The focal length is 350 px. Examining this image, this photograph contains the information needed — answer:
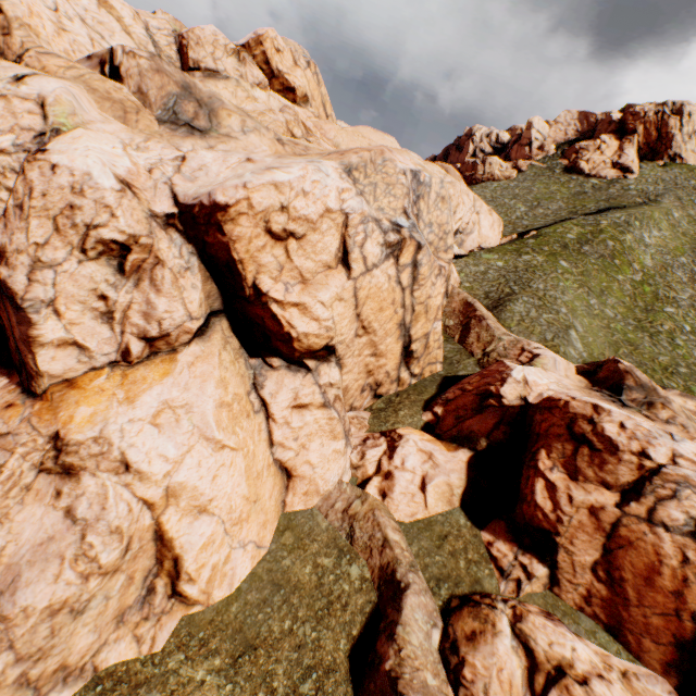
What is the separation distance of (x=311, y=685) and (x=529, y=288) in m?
35.2

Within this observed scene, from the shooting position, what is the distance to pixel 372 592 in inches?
569

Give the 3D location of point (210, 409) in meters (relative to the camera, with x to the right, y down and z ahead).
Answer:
(-6.14, 2.74, 15.52)

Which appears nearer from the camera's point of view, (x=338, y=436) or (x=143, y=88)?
(x=338, y=436)

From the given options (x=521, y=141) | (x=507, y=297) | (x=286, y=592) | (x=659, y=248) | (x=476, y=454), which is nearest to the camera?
(x=286, y=592)

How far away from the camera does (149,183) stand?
1662 centimetres

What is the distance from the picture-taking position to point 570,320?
3250 cm

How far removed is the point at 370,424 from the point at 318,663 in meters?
12.4

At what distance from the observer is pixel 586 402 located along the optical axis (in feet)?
56.6

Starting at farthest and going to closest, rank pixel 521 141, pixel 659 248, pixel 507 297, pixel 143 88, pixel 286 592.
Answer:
pixel 521 141 → pixel 659 248 → pixel 507 297 → pixel 143 88 → pixel 286 592

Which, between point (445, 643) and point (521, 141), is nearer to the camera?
point (445, 643)

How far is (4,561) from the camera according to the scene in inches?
438

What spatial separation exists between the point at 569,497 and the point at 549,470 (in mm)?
1445

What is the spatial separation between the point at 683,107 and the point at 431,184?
79312mm

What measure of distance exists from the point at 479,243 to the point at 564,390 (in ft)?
88.3

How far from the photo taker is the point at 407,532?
1691 centimetres

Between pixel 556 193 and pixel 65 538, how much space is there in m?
81.6

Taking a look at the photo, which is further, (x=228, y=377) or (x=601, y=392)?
(x=601, y=392)

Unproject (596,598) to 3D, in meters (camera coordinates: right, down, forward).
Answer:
(10.18, 10.27, 14.26)

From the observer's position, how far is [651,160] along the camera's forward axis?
225 ft

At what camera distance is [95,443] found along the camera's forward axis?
1287cm

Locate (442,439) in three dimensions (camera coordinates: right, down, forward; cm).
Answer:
(585, 571, 2162)

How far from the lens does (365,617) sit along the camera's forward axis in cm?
1363
